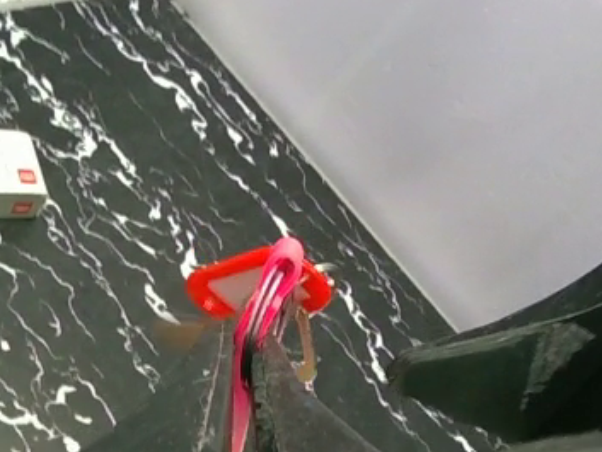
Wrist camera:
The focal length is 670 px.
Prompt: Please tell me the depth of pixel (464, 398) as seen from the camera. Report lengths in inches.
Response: It's 9.8 inches away.

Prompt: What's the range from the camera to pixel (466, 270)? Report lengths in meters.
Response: Approximately 0.740 meters.

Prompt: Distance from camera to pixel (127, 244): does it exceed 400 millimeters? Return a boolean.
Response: True

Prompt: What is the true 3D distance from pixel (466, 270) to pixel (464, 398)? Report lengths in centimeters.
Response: They're about 50.7 centimeters apart.

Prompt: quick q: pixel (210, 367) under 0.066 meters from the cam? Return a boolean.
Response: False

